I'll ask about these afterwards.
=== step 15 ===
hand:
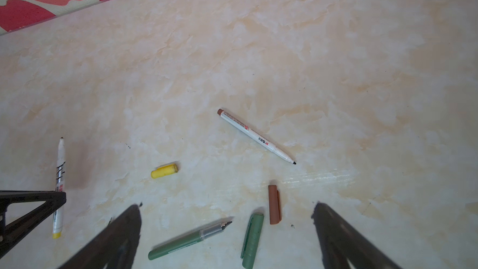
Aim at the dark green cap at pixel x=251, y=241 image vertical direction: down
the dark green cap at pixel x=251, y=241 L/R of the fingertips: right
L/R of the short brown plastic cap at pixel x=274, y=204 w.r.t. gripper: right
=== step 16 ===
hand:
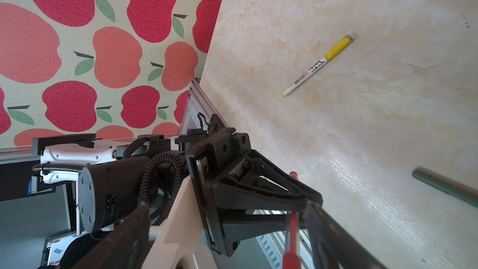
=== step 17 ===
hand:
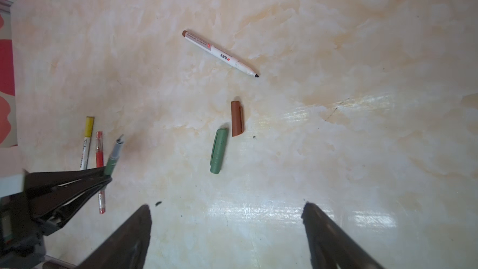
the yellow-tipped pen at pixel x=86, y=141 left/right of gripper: left
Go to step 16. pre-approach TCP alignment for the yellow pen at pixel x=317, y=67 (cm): 15.5 right, 1.0 up
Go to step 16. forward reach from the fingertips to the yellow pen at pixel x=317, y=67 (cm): 24.1
